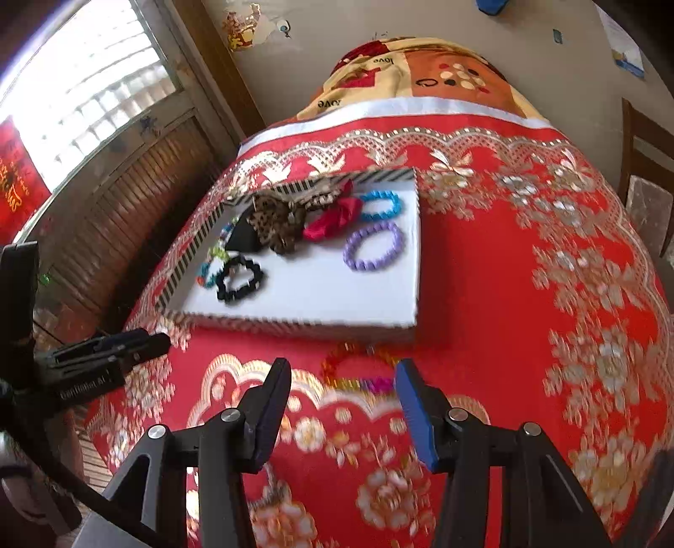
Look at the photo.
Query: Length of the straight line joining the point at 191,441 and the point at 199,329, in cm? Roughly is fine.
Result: 26 centimeters
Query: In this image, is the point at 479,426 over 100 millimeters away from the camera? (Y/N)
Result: N
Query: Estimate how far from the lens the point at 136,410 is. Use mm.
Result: 253 millimeters
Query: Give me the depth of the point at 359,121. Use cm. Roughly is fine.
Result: 41 centimeters
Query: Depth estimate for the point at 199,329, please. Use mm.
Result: 294 millimeters
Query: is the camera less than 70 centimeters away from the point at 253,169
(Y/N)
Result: Y
